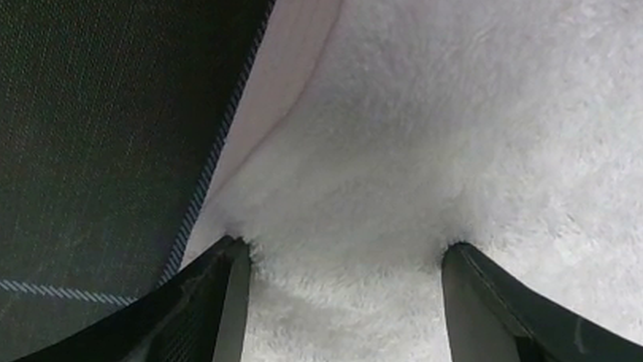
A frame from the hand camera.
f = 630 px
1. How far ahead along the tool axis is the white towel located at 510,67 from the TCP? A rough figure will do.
2 centimeters.
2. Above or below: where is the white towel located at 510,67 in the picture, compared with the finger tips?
Above.
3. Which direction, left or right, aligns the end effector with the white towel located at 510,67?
Right.
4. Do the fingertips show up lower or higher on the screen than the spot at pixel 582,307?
Higher.
